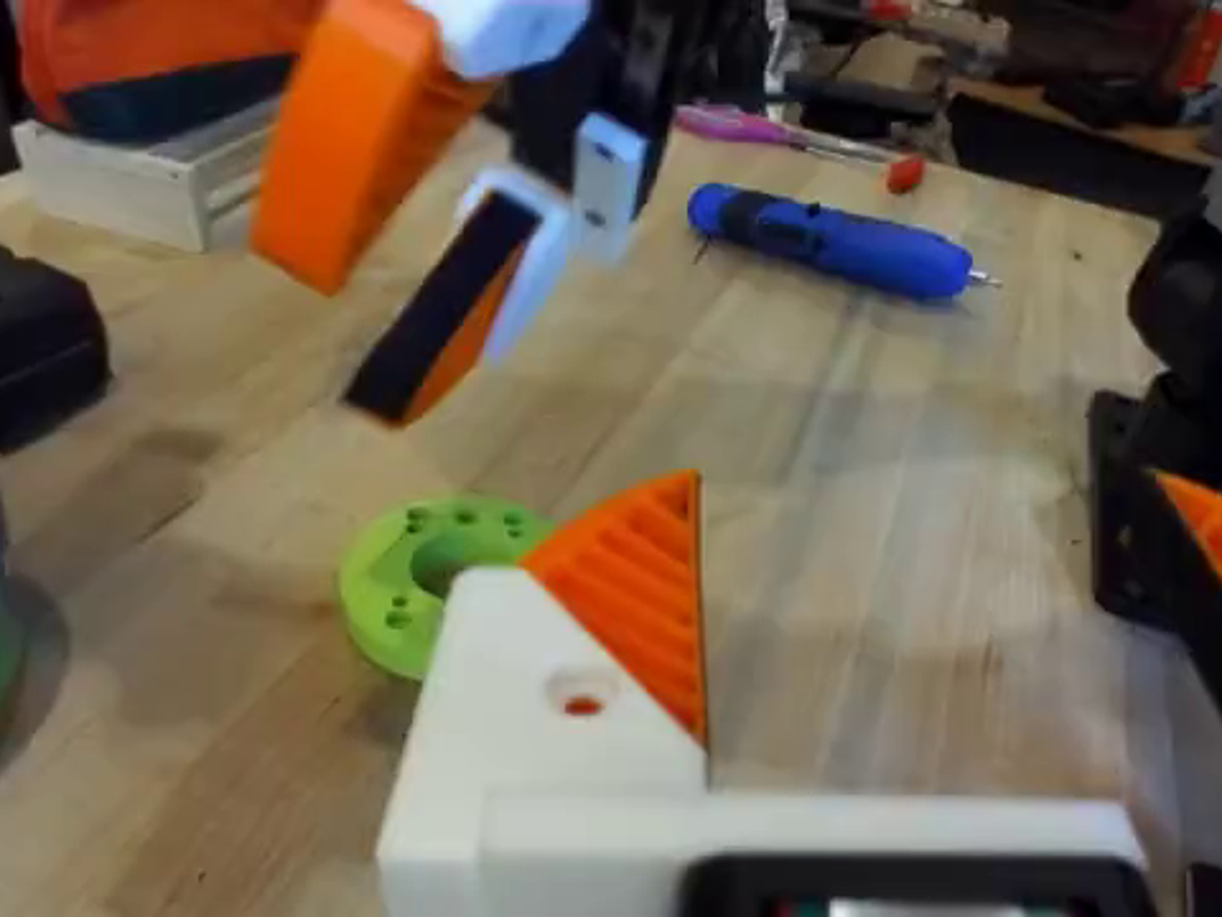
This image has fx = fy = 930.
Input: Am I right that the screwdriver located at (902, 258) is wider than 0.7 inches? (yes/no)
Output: yes
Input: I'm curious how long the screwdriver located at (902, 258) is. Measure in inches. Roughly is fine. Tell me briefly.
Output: Measured end to end, the screwdriver located at (902, 258) is approximately 9 inches.
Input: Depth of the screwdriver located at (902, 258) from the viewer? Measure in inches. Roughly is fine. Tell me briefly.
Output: Relative to the camera, the screwdriver located at (902, 258) sits at a depth of 25 inches.
